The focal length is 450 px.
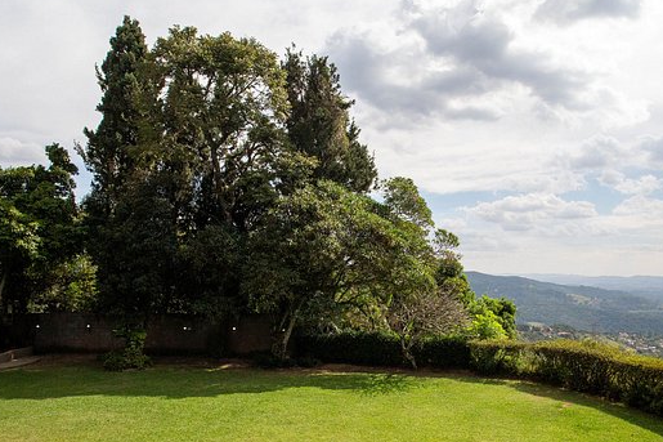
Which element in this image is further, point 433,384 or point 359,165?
point 359,165

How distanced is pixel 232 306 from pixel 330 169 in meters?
6.79

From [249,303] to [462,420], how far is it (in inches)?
328

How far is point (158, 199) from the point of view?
15.8 m

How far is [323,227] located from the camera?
528 inches

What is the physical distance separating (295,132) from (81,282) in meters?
10.5

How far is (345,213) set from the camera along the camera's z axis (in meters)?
13.9

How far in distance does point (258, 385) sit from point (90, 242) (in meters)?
8.06

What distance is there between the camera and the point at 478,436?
6.91 m

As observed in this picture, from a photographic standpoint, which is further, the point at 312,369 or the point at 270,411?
the point at 312,369

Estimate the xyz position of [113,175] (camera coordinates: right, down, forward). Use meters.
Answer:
(-7.98, -1.59, 18.18)

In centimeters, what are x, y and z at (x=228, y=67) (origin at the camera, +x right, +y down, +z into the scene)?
(-313, -476, 1522)

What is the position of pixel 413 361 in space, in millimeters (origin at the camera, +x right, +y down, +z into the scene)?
(2635, 4460, 13773)

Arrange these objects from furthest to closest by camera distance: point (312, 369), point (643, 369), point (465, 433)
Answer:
point (312, 369) → point (643, 369) → point (465, 433)

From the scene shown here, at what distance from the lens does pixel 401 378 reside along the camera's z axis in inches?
488

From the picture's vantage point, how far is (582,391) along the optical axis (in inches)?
401

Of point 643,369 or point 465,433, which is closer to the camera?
point 465,433

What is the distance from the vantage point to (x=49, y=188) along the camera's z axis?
1688cm

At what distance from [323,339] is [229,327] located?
3814 mm

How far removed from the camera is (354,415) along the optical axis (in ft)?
27.7

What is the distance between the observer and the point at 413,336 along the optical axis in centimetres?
1405

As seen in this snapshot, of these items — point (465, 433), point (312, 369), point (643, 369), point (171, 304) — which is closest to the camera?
point (465, 433)

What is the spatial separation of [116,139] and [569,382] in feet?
56.1
